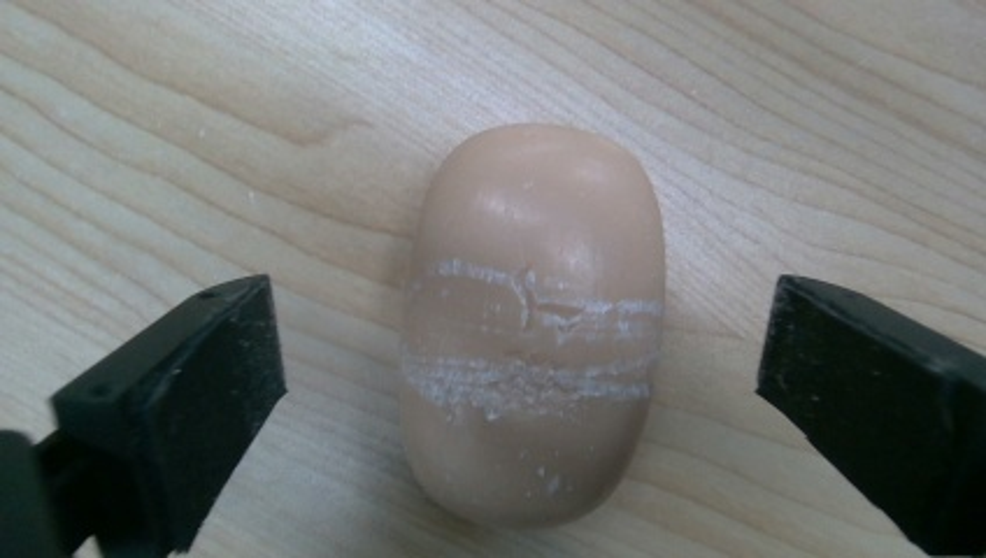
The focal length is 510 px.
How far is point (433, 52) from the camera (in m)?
0.124
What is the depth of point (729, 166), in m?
0.127
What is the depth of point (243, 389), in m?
0.079
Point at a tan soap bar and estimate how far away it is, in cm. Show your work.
Pixel: (533, 319)
Opposite edges: (513, 527), (550, 126)
Apparent size = √((550 − 513)² + (527 − 126)²) = 403 px
Actual size ≈ 8.8 cm
Distance from the camera = focal length × actual size ÷ apparent size = 510 × 8.8 ÷ 403 = 11.1 cm
